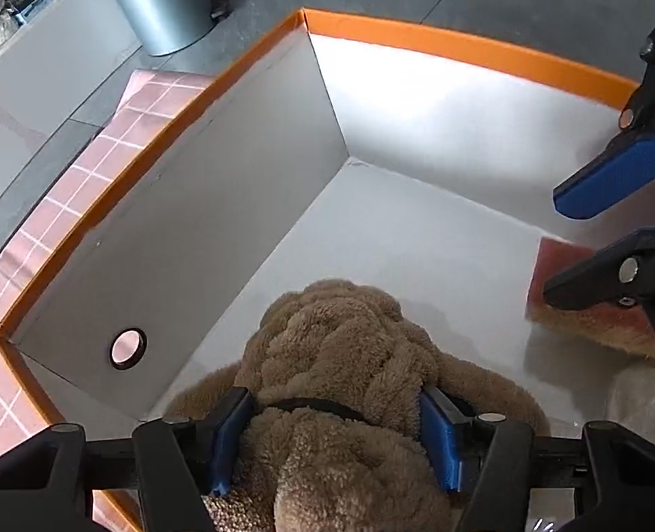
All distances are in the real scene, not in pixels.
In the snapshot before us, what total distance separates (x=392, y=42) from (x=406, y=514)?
7.58 inches

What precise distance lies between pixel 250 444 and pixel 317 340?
38mm

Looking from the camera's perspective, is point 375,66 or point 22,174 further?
point 22,174

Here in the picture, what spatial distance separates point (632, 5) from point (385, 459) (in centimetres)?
134.7

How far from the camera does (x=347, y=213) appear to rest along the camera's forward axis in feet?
0.944

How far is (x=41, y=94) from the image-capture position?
1205 mm

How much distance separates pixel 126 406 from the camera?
0.239m

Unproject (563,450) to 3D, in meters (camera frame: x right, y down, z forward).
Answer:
(0.045, 0.035, 0.084)

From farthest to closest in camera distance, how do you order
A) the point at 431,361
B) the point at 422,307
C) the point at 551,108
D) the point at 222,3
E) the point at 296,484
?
the point at 222,3 > the point at 422,307 > the point at 551,108 > the point at 431,361 > the point at 296,484

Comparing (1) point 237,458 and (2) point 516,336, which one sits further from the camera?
(2) point 516,336

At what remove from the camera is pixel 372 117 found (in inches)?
10.58

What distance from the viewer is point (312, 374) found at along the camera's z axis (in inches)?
5.30

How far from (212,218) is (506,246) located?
0.487 ft

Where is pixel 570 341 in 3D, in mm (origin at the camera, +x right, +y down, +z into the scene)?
(112, 35, 213)

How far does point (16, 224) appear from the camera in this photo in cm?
112.7

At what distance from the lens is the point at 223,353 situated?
260 millimetres

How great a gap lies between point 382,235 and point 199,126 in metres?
0.113

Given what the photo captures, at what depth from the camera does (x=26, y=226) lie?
0.381 meters

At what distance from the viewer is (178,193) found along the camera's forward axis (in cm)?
22.3

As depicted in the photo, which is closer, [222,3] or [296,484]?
[296,484]

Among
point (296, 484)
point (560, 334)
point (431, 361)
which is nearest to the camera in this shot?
point (296, 484)

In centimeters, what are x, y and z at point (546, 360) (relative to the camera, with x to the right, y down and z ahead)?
(9.9, 4.3, 21.3)

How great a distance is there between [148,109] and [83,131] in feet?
3.307
